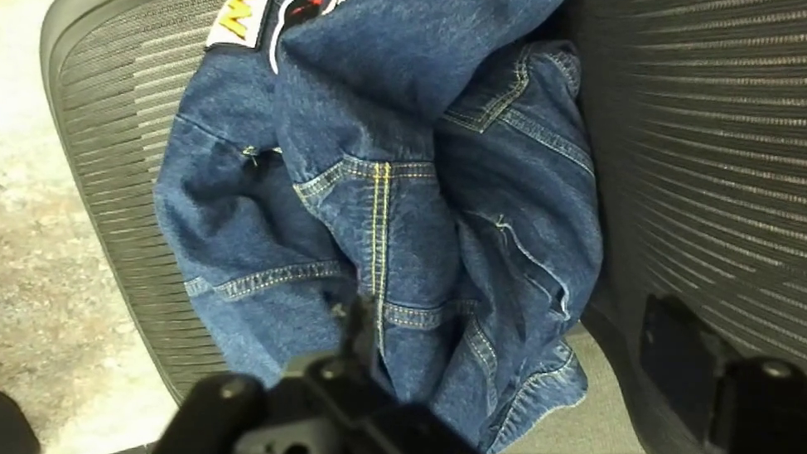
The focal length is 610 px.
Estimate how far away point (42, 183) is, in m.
1.041
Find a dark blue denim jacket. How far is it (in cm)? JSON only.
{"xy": [374, 102], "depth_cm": 39.6}
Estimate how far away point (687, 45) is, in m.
0.327
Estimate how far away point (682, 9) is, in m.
0.319
